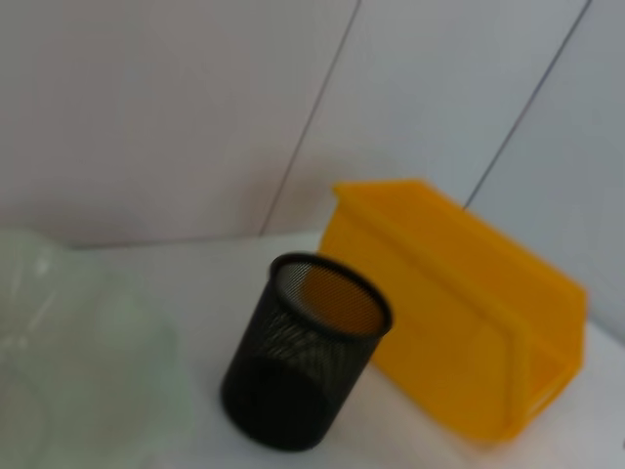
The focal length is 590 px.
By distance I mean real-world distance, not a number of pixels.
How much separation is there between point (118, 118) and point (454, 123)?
45.7cm

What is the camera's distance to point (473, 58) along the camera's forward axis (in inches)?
27.12

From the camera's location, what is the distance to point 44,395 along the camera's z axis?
358 mm

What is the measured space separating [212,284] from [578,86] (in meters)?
0.55

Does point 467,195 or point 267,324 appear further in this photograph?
point 467,195

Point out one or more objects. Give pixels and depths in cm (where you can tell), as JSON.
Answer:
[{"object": "fruit plate", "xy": [78, 362], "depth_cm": 39.0}, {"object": "trash can", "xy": [469, 313], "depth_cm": 47.4}, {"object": "black mesh pen holder", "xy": [304, 362]}]

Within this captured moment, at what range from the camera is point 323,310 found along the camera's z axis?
432mm

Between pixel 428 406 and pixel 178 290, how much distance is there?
235 mm

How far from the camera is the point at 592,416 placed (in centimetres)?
63.5

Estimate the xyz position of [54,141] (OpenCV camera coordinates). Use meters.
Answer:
(-0.168, -0.065, 0.402)

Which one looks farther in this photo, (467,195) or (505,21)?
(467,195)

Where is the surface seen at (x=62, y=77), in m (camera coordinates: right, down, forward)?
(-0.154, -0.101, 0.380)

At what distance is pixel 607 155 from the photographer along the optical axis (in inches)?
29.97

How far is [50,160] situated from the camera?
0.41m

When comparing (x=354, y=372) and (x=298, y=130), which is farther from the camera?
(x=298, y=130)

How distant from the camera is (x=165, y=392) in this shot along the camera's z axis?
1.327 ft

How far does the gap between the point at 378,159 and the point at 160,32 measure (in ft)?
1.08

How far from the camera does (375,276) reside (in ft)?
1.69
